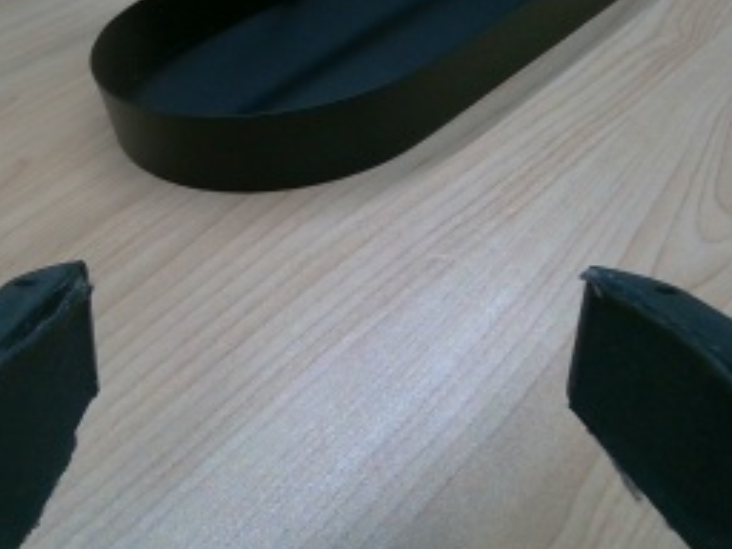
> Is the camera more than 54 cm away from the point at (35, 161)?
nope
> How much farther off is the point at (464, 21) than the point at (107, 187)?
approximately 6.9 cm
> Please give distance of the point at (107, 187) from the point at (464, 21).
approximately 17.9 cm
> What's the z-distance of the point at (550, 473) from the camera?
approximately 14.1 cm
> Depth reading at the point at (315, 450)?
approximately 14.6 cm
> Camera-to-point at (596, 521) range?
approximately 13.3 cm
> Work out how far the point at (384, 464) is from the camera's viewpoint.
approximately 14.3 cm
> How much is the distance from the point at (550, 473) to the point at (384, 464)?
approximately 3.5 cm
